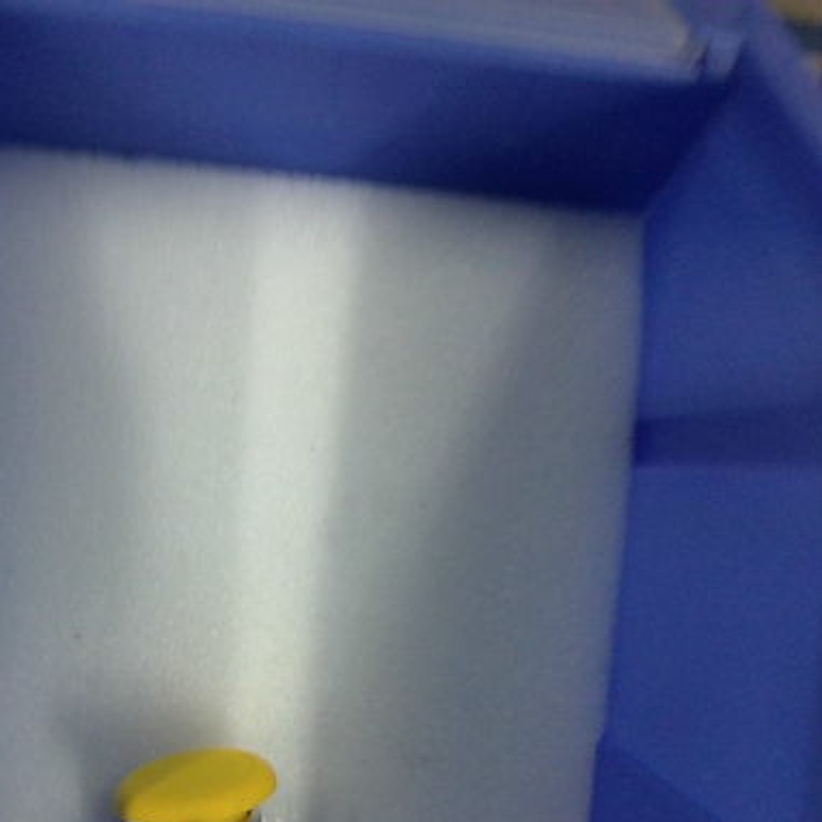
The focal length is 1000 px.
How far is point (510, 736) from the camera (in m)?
0.282
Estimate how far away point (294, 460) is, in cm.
27.0
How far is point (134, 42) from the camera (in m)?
0.221
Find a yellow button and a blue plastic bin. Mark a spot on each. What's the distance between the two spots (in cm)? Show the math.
Yellow button: at (195, 797), depth ≈ 24.7 cm
Blue plastic bin: at (807, 486), depth ≈ 20.3 cm
Gap in the image plane ≈ 15.0 cm
Depth gap = 24.7 - 20.3 = 4.4 cm
Total distance = √(gap in the image plane² + depth gap²) = √(15.0² + 4.4²) = 15.6 cm
